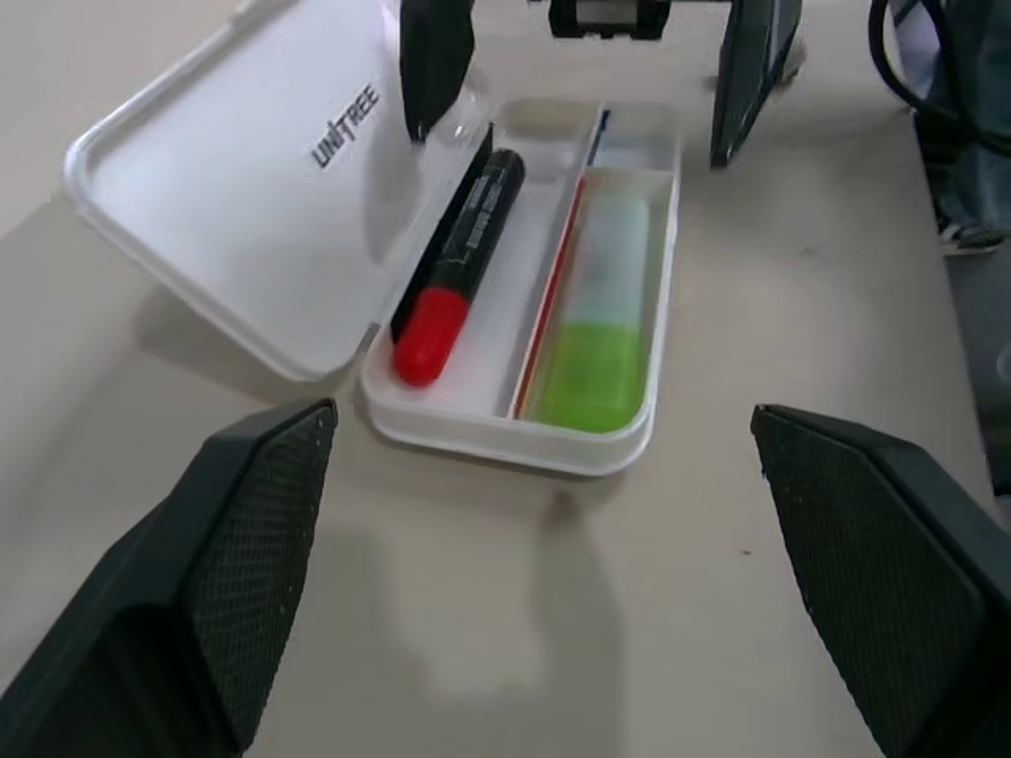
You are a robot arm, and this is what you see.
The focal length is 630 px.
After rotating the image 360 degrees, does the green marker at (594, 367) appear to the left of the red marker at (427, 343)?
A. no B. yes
A
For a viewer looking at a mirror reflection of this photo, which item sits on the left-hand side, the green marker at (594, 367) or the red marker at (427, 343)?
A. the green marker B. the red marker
A
